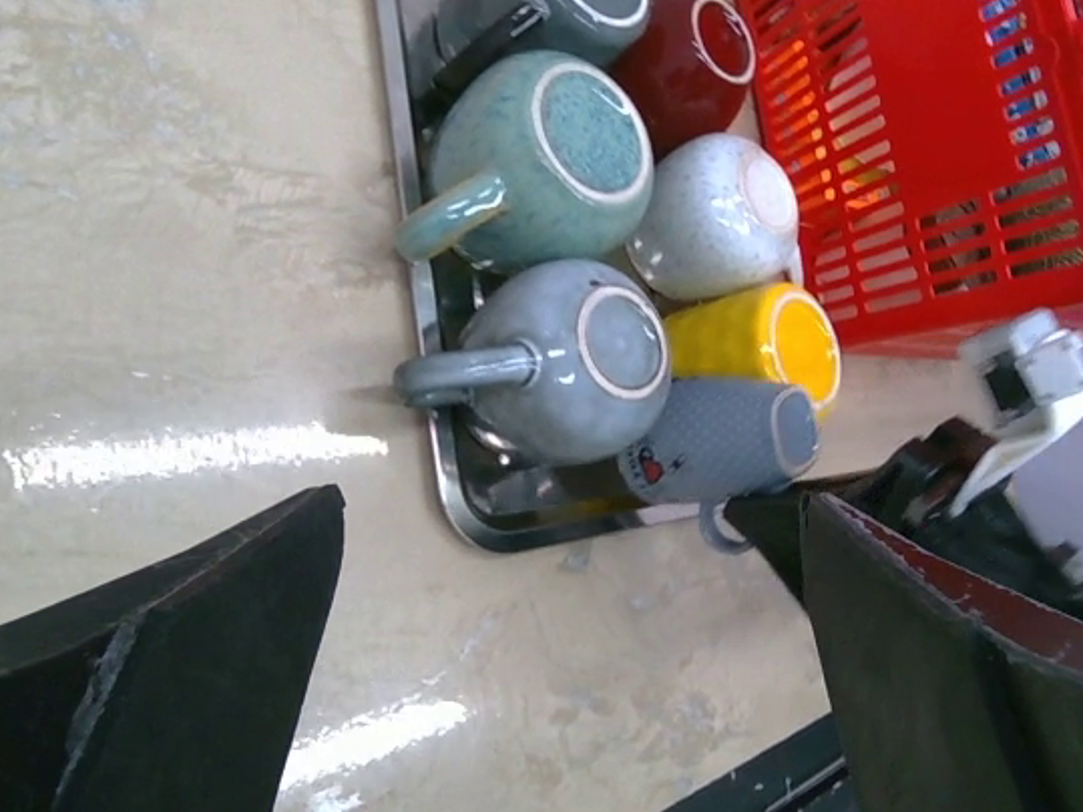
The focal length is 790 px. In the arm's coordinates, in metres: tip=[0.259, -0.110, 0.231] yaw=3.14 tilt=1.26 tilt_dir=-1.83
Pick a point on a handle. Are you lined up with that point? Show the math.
Handle: pixel (441, 378)
Going straight down, the gripper lands at: (242, 575)
Gap right in the picture ≈ 0.050 m
Gap up in the picture ≈ 0.077 m
Picture right, in the arm's axes = (cos(yaw), sin(yaw)) = (cos(3.14), sin(3.14)) = (-1.000, 0.002)
Picture up, in the arm's axes = (-sin(yaw), cos(yaw)) = (-0.002, -1.000)
Move = gap right × picture right + gap up × picture up = 0.050 × (-1.000, 0.002) + 0.077 × (-0.002, -1.000) = (-0.050, -0.077) m
New position = tip + move = (0.259, -0.110) + (-0.050, -0.077) = (0.209, -0.187) m
Length of the move = √((-0.050)² + (-0.077)²) = 0.092 m
Lined up (within 0.02 m)? 0.092 ≥ 0.02, so no
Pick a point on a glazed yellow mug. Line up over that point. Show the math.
Glazed yellow mug: pixel (766, 332)
Going straight down, the gripper lands at: (242, 575)
Gap right in the picture ≈ 0.225 m
Gap up in the picture ≈ 0.132 m
Picture right, in the arm's axes = (cos(yaw), sin(yaw)) = (cos(3.14), sin(3.14)) = (-1.000, 0.002)
Picture up, in the arm's axes = (-sin(yaw), cos(yaw)) = (-0.002, -1.000)
Move = gap right × picture right + gap up × picture up = 0.225 × (-1.000, 0.002) + 0.132 × (-0.002, -1.000) = (-0.225, -0.132) m
New position = tip + move = (0.259, -0.110) + (-0.225, -0.132) = (0.034, -0.242) m
Length of the move = √((-0.225)² + (-0.132)²) = 0.261 m
Already lined up (within 0.02 m)? 0.261 ≥ 0.02, so no
